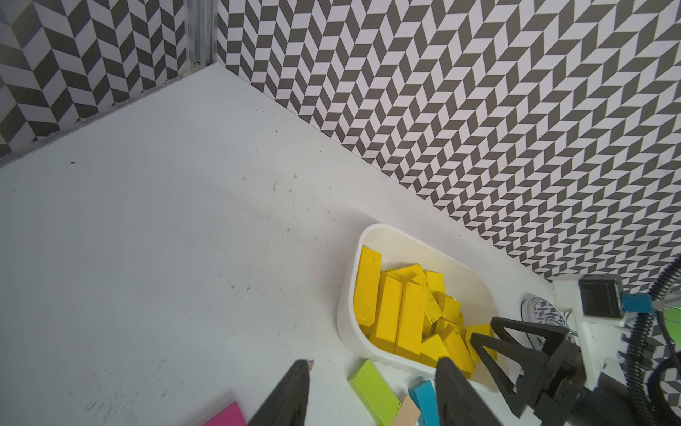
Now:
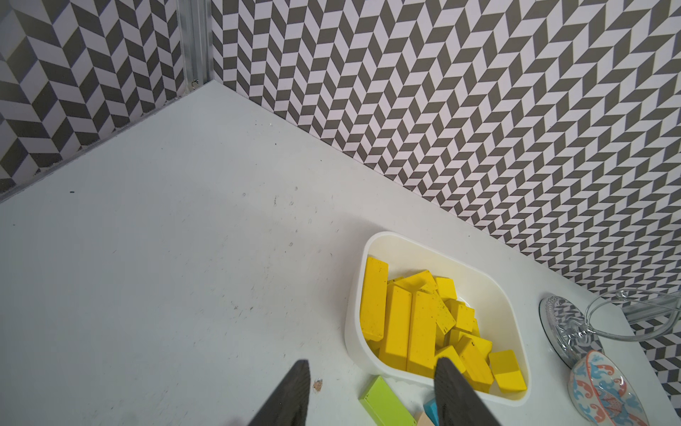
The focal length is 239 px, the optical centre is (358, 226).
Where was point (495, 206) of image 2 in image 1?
[486, 208]
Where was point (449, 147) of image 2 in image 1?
[446, 148]
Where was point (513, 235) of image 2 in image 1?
[501, 238]
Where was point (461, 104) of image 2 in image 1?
[459, 107]
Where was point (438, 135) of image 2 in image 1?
[436, 135]
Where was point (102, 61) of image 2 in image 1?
[106, 34]
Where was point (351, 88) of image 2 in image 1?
[354, 83]
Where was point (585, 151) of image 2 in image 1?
[572, 160]
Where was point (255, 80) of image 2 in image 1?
[258, 67]
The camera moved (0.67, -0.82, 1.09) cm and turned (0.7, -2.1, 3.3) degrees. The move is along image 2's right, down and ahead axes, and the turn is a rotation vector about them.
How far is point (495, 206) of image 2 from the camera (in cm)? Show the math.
In image 1: (486, 208)
Lens distortion: small
Corrected for the turn = (486, 208) rotated by (-0.7, 2.1, -3.3) degrees = (496, 203)
Parallax in y = 203 − 206 = -3 px, too small to triangulate
Estimated depth ≈ 52.9 cm
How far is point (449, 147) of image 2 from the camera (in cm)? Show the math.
In image 1: (446, 148)
Lens distortion: small
Corrected for the turn = (446, 148) rotated by (-0.7, 2.1, -3.3) degrees = (451, 145)
Parallax in x = 451 − 449 = 2 px, too small to triangulate
Estimated depth ≈ 45.8 cm
